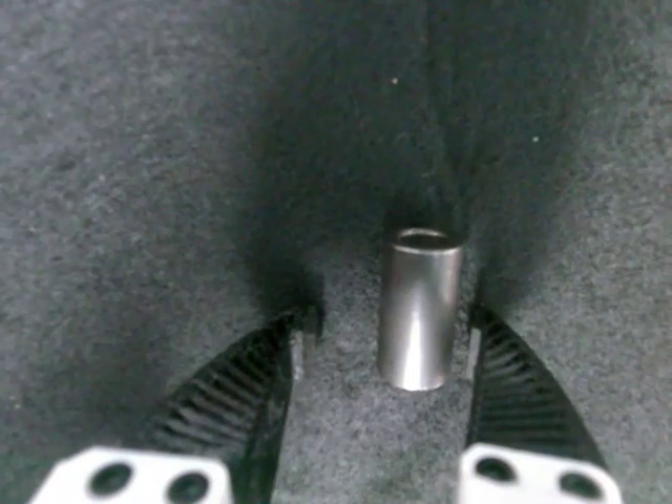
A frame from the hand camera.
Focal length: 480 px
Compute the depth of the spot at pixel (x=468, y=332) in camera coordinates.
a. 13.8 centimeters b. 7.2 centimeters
a
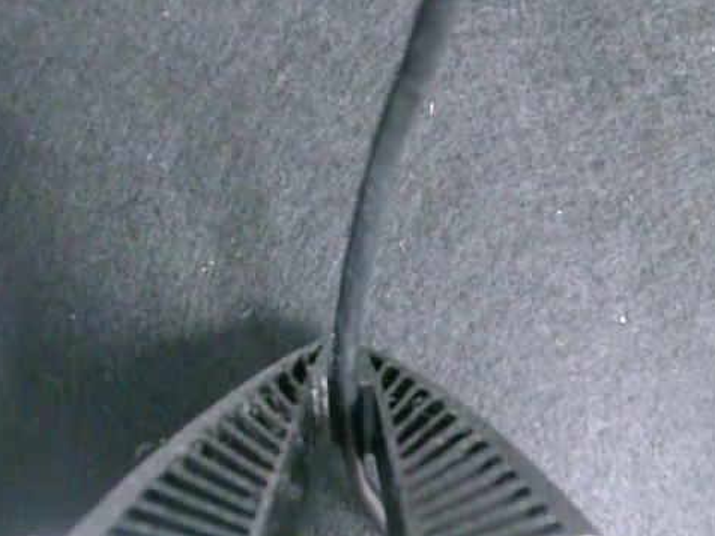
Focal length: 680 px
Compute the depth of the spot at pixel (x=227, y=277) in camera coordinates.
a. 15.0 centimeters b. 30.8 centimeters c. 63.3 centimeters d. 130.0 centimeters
a
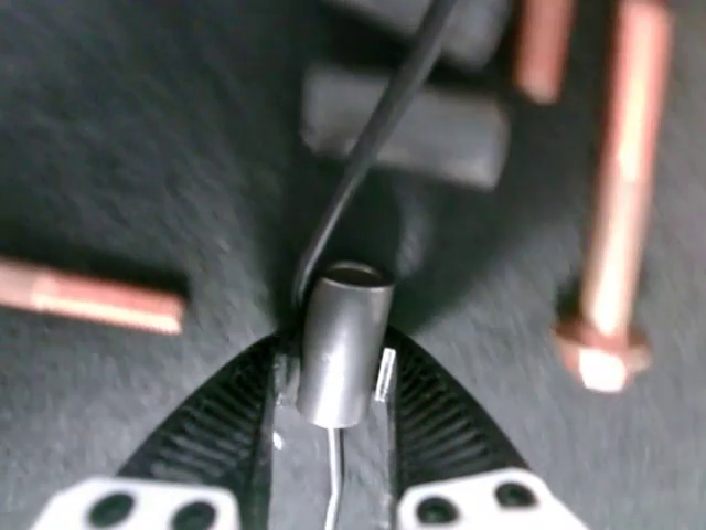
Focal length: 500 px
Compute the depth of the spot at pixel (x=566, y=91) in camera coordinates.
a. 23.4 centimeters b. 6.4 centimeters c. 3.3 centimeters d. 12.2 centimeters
d
